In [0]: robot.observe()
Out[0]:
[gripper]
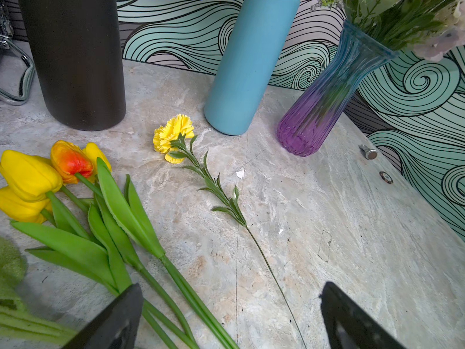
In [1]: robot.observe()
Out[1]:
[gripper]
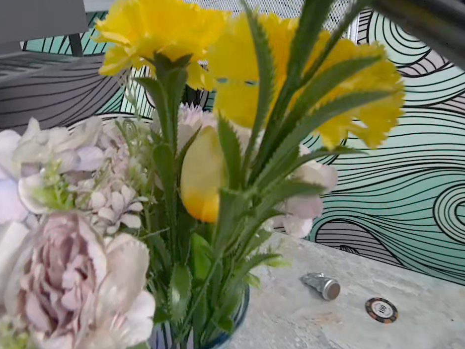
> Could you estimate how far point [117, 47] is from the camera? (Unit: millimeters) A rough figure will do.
151
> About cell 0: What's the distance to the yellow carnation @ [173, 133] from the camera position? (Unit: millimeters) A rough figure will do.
295
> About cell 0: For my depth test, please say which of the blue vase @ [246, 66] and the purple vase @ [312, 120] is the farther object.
purple vase
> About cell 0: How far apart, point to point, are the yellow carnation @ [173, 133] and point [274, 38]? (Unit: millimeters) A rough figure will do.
197
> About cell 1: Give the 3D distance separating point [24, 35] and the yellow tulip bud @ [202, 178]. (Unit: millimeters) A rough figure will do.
175
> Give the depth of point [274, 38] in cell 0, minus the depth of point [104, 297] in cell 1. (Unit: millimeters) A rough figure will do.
172
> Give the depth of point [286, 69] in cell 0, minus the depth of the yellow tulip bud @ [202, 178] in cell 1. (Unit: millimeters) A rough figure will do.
505
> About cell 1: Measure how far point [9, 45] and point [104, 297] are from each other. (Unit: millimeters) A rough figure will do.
218
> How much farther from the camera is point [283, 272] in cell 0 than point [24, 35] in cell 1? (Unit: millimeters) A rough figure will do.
43
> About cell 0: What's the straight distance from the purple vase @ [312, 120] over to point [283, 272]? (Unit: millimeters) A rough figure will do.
277
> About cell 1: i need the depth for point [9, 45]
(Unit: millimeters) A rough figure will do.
243
